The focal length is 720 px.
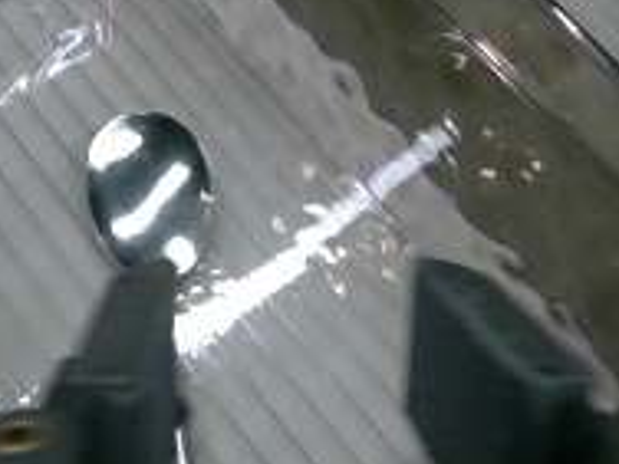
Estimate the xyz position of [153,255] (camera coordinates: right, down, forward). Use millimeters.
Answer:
(-45, 7, 200)

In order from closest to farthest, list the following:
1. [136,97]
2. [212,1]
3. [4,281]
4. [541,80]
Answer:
[541,80] < [4,281] < [136,97] < [212,1]

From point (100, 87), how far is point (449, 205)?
0.382ft

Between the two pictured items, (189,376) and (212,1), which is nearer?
(189,376)

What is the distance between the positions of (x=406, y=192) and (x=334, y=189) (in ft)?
0.074

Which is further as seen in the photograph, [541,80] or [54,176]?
[54,176]

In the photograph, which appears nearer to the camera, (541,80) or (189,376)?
(541,80)

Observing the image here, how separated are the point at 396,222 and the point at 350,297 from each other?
0.100ft

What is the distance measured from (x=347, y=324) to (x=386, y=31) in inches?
3.25

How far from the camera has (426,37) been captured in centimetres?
18.7

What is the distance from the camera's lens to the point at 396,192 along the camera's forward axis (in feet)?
0.758

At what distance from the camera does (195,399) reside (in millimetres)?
191

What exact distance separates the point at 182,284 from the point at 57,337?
38 millimetres

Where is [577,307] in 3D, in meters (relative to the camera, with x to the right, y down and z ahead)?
(0.072, 0.021, 0.200)

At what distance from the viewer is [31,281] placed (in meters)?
0.195

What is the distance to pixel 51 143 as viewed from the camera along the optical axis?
21.5cm

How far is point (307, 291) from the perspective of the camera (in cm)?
21.3

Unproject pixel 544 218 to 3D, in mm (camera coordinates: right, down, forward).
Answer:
(59, -3, 190)

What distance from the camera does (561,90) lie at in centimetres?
17.0

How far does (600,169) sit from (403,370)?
0.257 ft

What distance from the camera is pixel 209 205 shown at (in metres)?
0.209

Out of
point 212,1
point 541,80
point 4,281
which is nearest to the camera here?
point 541,80

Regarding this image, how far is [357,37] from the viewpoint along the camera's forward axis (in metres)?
0.211
